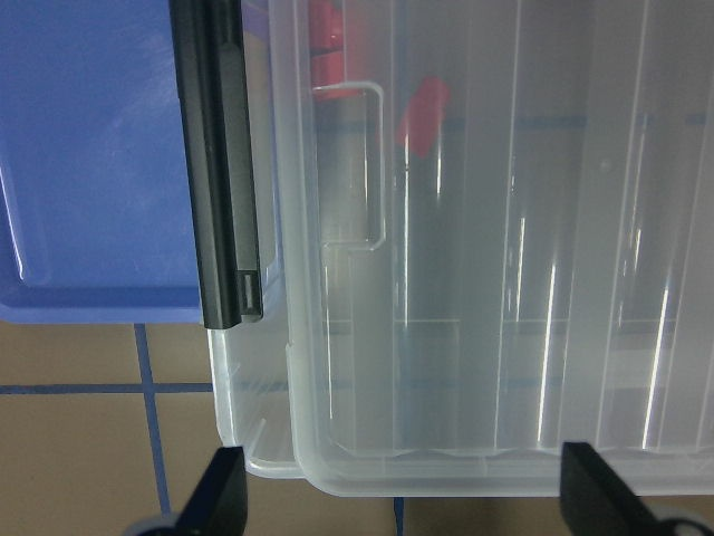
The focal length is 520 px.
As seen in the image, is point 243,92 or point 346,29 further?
point 346,29

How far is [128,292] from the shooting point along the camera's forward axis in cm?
45.7

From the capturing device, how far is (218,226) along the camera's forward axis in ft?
0.893

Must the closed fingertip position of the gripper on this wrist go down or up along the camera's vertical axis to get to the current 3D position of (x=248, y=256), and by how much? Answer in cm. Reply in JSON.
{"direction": "up", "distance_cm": 6.5}

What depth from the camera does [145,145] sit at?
0.427 m

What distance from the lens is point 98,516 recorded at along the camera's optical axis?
539 millimetres

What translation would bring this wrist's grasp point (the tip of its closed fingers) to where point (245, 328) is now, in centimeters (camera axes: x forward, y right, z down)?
(15.3, -8.1, -2.2)

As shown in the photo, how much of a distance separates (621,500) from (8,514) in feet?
2.086

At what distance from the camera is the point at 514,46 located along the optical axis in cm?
40.5

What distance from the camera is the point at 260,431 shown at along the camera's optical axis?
1.105ft

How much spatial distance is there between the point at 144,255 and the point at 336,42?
0.792 feet

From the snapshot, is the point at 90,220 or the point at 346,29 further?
the point at 90,220

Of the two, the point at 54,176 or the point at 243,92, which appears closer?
the point at 243,92

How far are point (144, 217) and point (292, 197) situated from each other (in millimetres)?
224

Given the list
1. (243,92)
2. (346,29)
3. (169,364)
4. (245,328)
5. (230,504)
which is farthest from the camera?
(169,364)

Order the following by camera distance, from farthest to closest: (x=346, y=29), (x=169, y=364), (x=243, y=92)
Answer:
(x=169, y=364), (x=346, y=29), (x=243, y=92)

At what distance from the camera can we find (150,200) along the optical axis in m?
0.439

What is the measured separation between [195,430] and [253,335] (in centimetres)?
23.5

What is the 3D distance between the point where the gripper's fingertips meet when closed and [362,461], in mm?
167

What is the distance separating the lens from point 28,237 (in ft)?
1.472

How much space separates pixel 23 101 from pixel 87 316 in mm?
183

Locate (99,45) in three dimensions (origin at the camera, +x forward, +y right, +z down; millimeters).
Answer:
(406, -205, -177)

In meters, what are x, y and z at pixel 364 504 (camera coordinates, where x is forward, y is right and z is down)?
(0.531, 0.004, 0.240)

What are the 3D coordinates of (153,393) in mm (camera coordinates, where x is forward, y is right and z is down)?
(495, -198, 118)

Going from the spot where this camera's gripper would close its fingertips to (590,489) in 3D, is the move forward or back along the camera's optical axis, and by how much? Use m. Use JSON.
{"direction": "back", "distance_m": 0.034}

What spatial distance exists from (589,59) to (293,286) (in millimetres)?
303

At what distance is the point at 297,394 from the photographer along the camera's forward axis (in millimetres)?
310
